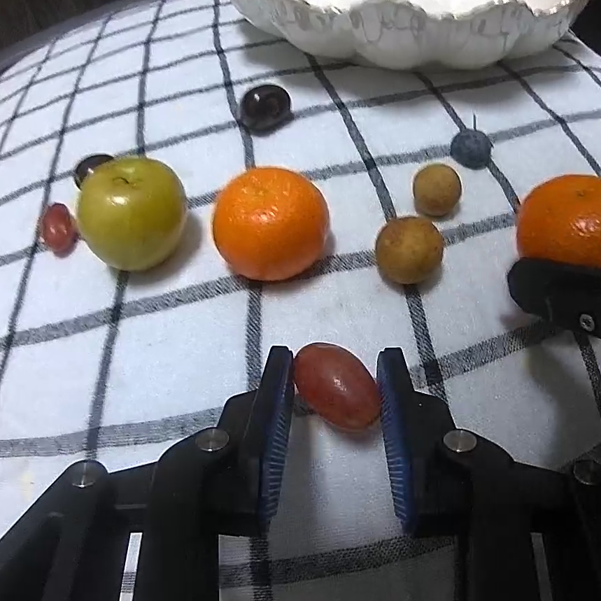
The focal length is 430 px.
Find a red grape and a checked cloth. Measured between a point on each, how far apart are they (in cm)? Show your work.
Red grape: pixel (338, 393), depth ≈ 11.2 cm
Checked cloth: pixel (173, 357), depth ≈ 15.1 cm
Difference across the image ≈ 6.2 cm
Depth difference = 15.1 − 11.2 = 3.9 cm
Distance = √(difference across the image² + depth difference²) = √(6.2² + 3.9²) = 7.3 cm
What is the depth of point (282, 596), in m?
0.098
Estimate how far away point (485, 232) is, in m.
0.178
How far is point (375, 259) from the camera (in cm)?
16.1
